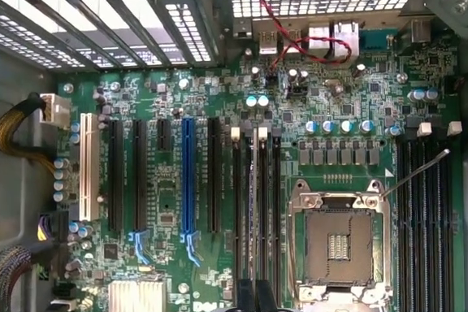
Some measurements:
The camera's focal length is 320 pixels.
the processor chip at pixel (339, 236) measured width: 49mm
